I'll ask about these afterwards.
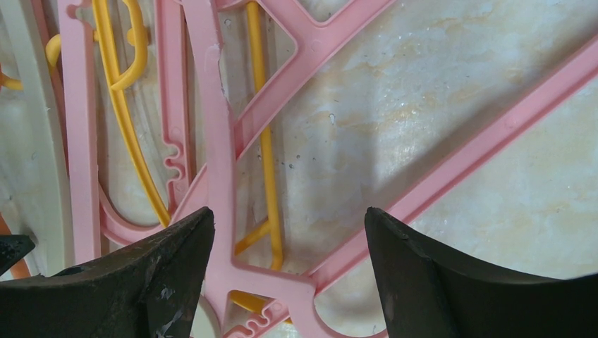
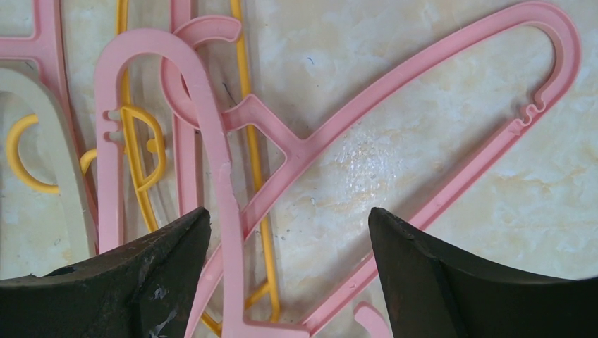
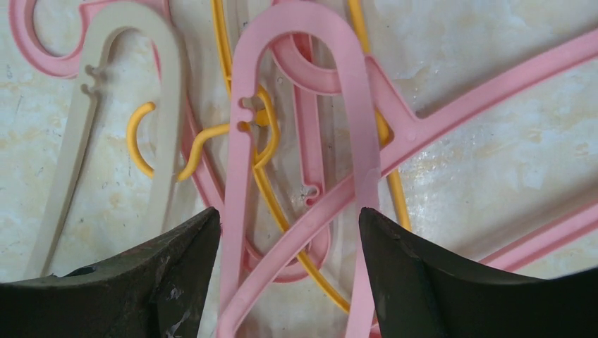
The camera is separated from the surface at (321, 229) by 21.1 cm.
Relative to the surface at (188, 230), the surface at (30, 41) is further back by 12.4 cm.
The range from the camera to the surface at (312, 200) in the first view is 19.8 cm.
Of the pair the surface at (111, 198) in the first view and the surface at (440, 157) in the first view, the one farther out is the surface at (111, 198) in the first view.
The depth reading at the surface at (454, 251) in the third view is 21.4 cm.
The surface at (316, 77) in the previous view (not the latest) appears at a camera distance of 23.1 cm.
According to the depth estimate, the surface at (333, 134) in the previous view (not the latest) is 22.6 cm from the camera.
